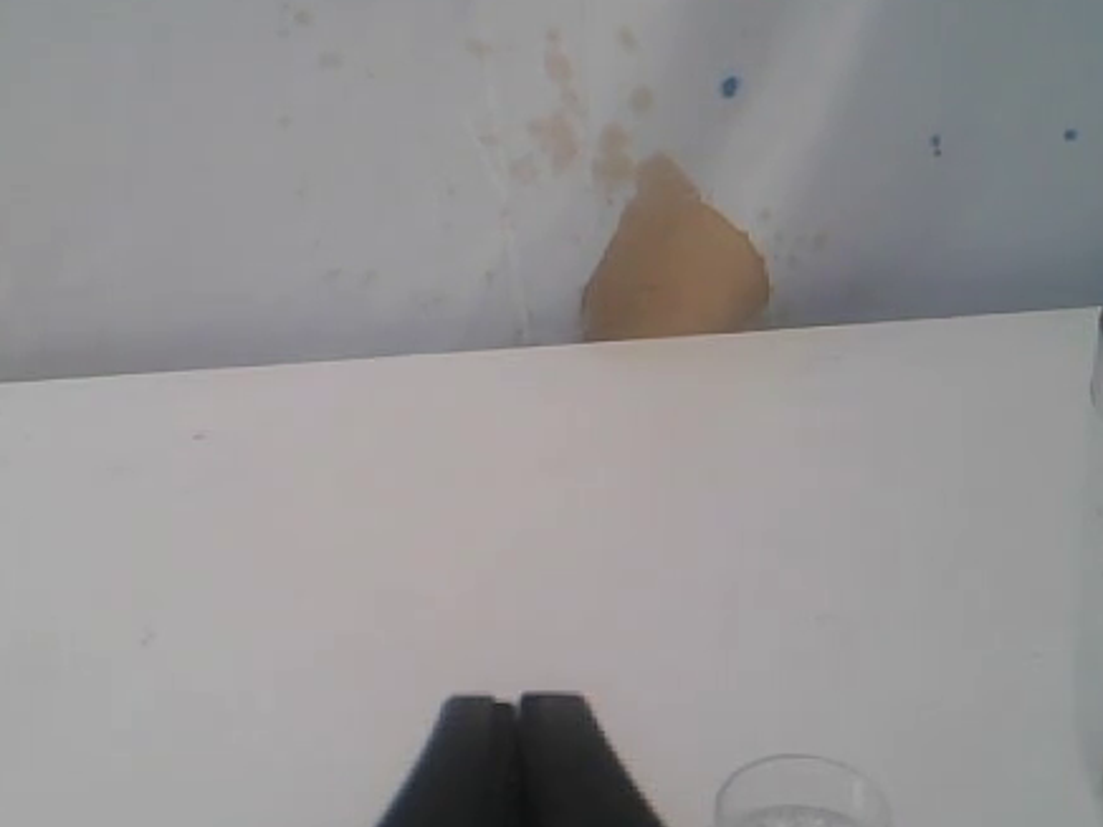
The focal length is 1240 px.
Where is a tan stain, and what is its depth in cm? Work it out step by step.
Position in the image: (679, 274)
Endpoints: (666, 157), (678, 334)
Span in pixels = sqrt((678 - 666)^2 + (334 - 157)^2) = 177 px
True span ≈ 10.4 cm
Distance = focal length * true span / span in pixels = 1240 * 10.4 / 177 = 72.9 cm
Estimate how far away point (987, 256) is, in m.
0.68
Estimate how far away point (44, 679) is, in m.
0.47
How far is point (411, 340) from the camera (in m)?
0.73
